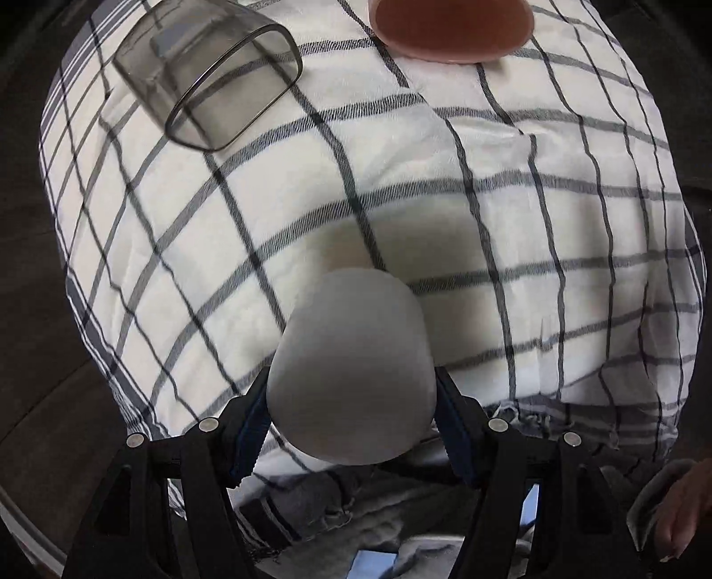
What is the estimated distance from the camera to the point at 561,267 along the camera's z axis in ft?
0.43

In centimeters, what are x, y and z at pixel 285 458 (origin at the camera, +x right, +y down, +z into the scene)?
(-5.4, 12.7, 19.1)

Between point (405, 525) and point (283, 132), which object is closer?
point (283, 132)

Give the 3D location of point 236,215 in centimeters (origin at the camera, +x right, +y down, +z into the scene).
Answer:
(-6.2, -4.6, 13.3)

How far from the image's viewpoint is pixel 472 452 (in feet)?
0.21

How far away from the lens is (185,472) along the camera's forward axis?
49mm

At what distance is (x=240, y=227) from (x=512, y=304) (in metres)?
0.16

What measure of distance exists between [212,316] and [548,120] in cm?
23.7

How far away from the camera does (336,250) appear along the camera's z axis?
0.14m

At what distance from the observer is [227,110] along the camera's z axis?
0.367 ft

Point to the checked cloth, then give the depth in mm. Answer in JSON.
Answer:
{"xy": [489, 222], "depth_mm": 127}

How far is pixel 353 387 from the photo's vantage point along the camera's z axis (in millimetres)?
83

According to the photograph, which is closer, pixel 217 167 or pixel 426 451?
pixel 217 167

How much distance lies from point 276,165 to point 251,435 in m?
0.12

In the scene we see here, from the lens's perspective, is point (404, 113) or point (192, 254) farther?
point (192, 254)

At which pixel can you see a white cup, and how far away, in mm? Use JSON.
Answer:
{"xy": [352, 369], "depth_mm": 84}

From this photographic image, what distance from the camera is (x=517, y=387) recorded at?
0.529ft

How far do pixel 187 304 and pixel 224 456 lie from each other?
11.9 cm

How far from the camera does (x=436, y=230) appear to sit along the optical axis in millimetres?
131

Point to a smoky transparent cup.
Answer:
[209, 76]
